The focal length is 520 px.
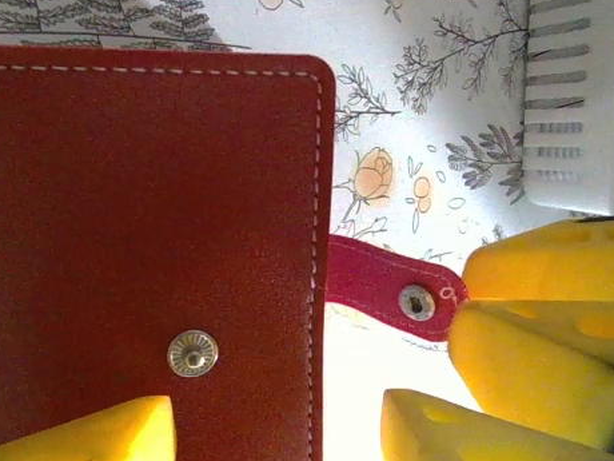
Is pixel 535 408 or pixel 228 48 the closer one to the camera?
pixel 535 408

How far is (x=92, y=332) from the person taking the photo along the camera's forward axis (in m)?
0.089

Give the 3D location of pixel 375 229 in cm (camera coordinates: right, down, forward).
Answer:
(2.3, 0.0, 17.8)

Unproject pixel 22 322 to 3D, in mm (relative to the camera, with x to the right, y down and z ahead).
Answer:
(-49, 16, 86)

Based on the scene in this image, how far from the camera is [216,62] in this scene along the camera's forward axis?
86 millimetres

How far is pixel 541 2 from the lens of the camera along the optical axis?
219 mm

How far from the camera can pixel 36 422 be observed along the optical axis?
0.090m

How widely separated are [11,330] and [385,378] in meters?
0.136

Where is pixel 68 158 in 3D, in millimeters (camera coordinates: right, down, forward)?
(-39, -12, 82)

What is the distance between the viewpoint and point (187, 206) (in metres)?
0.089

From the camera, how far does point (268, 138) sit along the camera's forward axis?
3.56 inches

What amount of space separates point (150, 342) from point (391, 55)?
0.412ft

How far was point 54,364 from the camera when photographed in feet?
0.291

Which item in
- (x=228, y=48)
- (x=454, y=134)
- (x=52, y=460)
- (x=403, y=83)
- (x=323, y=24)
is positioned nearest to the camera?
(x=52, y=460)

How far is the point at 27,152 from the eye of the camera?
81 millimetres

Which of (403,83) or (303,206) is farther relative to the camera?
(403,83)

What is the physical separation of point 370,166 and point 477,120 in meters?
0.064

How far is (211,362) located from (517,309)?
64 millimetres

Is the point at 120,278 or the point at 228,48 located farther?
the point at 228,48

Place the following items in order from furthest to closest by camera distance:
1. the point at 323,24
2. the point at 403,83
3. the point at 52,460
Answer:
the point at 403,83 → the point at 323,24 → the point at 52,460

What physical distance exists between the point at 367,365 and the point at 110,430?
0.120 meters

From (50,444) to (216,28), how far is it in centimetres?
10.1

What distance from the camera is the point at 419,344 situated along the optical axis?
20.2 centimetres
